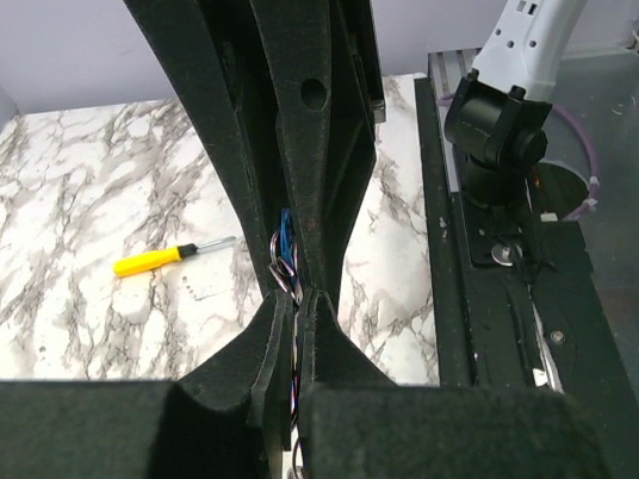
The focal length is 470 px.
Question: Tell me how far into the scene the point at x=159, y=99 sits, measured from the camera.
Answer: about 82.2 centimeters

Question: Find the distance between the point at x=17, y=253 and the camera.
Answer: about 60.5 centimeters

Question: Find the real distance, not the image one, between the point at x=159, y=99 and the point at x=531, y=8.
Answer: about 63.6 centimeters

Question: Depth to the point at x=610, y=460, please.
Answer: about 34.9 centimeters

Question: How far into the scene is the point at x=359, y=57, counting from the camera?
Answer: about 16.6 centimeters

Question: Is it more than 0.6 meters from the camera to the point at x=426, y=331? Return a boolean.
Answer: false

